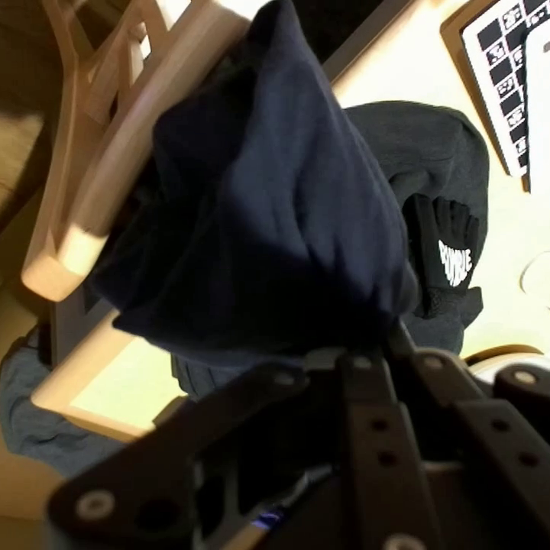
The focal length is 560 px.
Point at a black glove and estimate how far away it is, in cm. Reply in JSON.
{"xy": [441, 224], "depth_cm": 56.2}
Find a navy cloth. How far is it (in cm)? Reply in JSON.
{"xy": [253, 272], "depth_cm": 16.0}
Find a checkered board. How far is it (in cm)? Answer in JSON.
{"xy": [495, 35], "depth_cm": 44.6}
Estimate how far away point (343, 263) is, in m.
0.15
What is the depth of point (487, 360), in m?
0.82
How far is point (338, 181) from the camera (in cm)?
15.1
